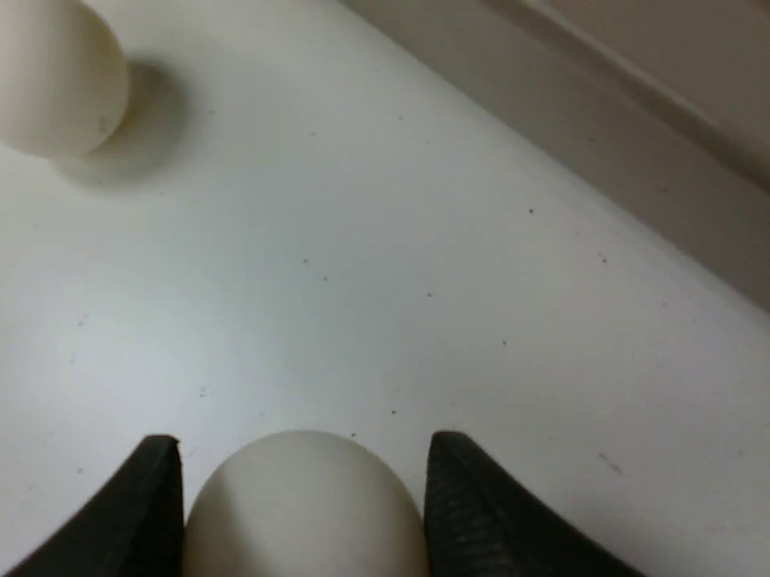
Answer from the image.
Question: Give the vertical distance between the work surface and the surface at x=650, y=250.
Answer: 0.0 inches

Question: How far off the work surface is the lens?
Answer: 6.6 inches

